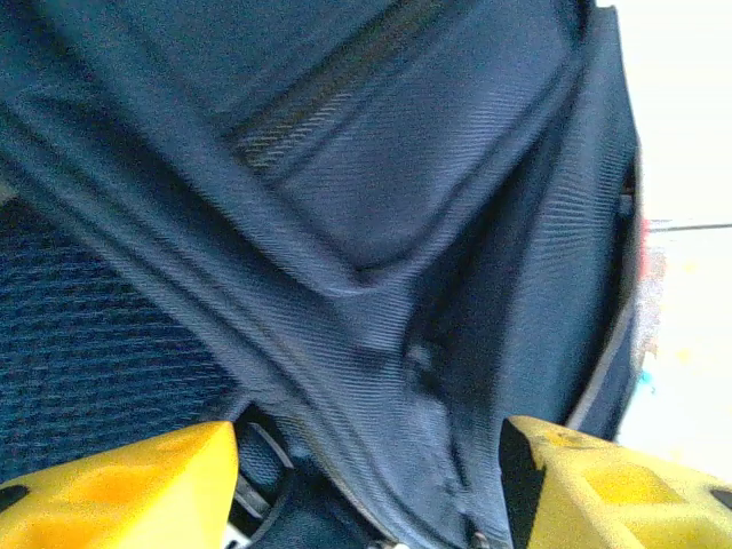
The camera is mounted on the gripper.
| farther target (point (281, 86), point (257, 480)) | point (257, 480) |
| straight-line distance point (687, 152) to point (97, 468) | 71.4 cm |
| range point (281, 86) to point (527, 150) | 7.7 cm |
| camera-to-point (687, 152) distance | 57.7 cm |
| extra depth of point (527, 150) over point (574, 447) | 5.6 cm |
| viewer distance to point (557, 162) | 13.5 cm |
